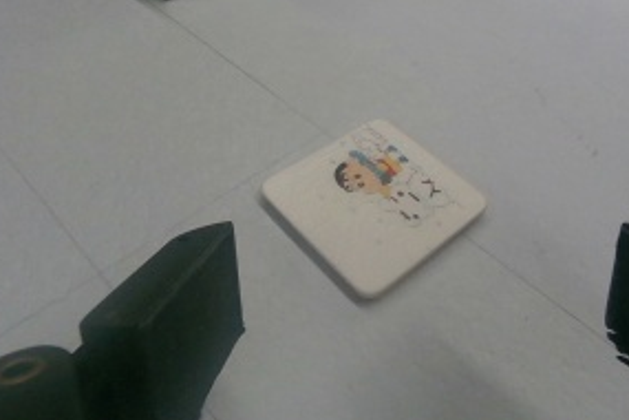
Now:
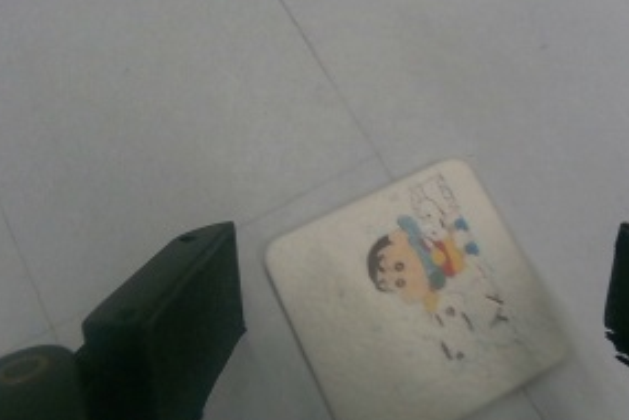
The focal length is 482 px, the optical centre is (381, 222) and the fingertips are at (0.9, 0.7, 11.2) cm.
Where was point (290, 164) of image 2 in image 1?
[265, 146]
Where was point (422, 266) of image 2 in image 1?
[373, 173]
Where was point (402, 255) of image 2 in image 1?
[357, 170]
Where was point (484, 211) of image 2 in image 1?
[404, 140]
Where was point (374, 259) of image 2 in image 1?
[339, 176]
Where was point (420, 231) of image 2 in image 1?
[365, 156]
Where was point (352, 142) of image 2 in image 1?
[305, 128]
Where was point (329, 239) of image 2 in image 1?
[305, 171]
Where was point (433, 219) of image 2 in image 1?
[373, 149]
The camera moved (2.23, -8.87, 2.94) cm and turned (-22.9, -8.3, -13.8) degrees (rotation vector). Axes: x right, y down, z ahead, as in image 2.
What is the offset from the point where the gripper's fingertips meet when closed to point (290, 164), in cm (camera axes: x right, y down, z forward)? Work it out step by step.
Same point in image 1: (265, 146)
Lens distortion: small
Corrected for the turn = (265, 146) rotated by (22.9, 8.3, 13.8) degrees = (374, -94)
Shift in y = -94 − 164 = -258 px
Pixels from centre = -94 − 222 = -316 px
Depth = (focal length × move down − pixels from centre × move ahead) ÷ shift = (482 × (-8.87) − (-316) × 2.94) ÷ (-258) = (-4275.34 − (-929.04)) ÷ (-258) = -3346.3 ÷ (-258) = 13.0 cm
Right of the camera = (x − centre x) × depth ÷ focal length = (290 − 381) × 13.0 ÷ 482 = -2.5 cm
Down from the camera = (y − centre y) × depth ÷ focal length = (164 − 222) × 13.0 ÷ 482 = -1.6 cm
Offset = (right, down, depth) − fingertips = (-2.5, -1.6, 13.0) − (0.9, 0.7, 11.2) = (-3.4, -2.3, 1.8) cm
If I closed now, would that point be between the fingertips? no
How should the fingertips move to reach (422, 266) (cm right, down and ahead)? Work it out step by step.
Same point in image 1: (373, 173)
Lens distortion: small
Corrected for the turn = (373, 173) rotated by (22.9, 8.3, 13.8) degrees = (487, -33)
Shift in y = -33 − 266 = -299 px
Pixels from centre = -33 − 222 = -255 px
Depth = (focal length × move down − pixels from centre × move ahead) ÷ shift = (482 × (-8.87) − (-255) × 2.94) ÷ (-299) = (-4275.34 − (-749.7)) ÷ (-299) = -3525.64 ÷ (-299) = 11.8 cm
Right of the camera = (x − centre x) × depth ÷ focal length = (422 − 381) × 11.8 ÷ 482 = 1.0 cm
Down from the camera = (y − centre y) × depth ÷ focal length = (266 − 222) × 11.8 ÷ 482 = 1.1 cm
Offset = (right, down, depth) − fingertips = (1.0, 1.1, 11.8) − (0.9, 0.7, 11.2) = (0.1, 0.4, 0.6) cm
If I closed now, would that point be between the fingertips? yes
